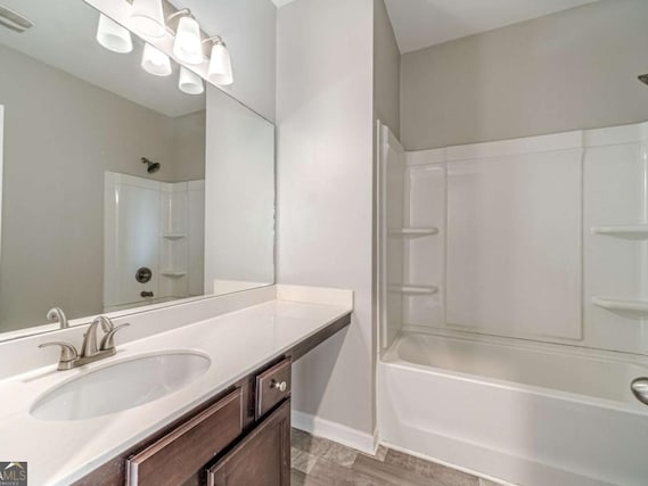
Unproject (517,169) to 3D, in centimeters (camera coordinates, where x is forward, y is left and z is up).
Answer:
(196, -130, 50)

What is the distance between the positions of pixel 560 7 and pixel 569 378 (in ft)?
7.62

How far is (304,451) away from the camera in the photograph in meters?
1.55

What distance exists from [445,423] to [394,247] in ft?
3.33

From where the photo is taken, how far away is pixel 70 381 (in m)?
0.75

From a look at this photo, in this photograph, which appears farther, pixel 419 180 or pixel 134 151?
pixel 419 180

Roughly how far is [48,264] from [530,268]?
246 centimetres

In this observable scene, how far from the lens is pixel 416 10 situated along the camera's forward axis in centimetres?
187

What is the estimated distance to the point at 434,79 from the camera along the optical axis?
87.4 inches

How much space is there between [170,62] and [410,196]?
1730mm

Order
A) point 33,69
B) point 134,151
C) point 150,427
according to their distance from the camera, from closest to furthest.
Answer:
point 150,427, point 33,69, point 134,151

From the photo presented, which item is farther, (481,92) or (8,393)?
(481,92)

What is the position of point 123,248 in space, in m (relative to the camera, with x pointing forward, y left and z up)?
(1.10, 0.78, -0.02)

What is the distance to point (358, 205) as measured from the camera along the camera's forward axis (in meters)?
1.55

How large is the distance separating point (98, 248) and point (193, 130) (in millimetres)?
669

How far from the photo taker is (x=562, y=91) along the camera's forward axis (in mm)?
1901

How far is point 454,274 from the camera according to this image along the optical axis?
2124mm

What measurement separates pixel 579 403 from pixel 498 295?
82 centimetres

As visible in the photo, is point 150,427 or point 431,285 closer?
point 150,427

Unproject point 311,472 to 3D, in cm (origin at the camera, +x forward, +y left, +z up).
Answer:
(140, 6, -112)

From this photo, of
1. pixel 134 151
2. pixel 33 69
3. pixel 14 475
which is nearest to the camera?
pixel 14 475

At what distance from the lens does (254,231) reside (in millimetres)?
1726

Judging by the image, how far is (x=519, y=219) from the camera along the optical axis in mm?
1960
